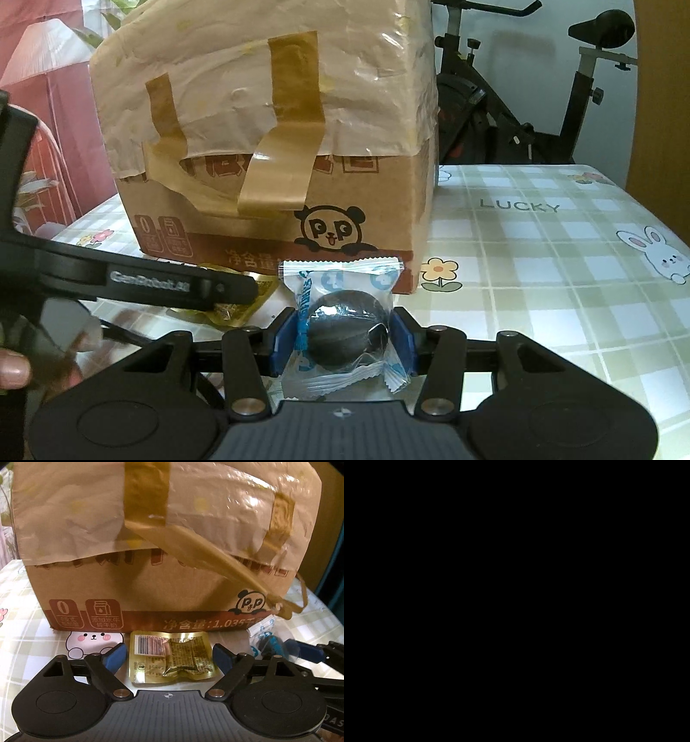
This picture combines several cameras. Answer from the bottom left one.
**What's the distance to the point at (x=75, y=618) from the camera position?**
About 14.9 cm.

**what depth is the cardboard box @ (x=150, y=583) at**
About 13.2 cm.

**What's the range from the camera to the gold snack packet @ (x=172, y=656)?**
About 15.5 cm.

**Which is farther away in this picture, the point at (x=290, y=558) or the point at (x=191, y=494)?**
The point at (x=290, y=558).

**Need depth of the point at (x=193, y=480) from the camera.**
About 7.8 cm.

